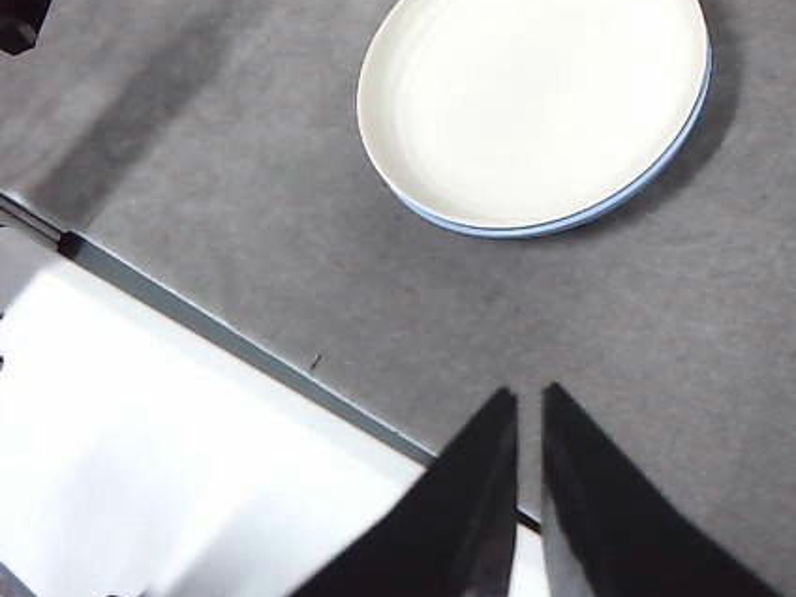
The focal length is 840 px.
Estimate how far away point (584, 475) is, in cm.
9.3
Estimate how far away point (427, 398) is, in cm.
42.6
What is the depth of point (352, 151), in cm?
52.9
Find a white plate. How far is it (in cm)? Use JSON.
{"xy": [537, 74], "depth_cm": 50.0}
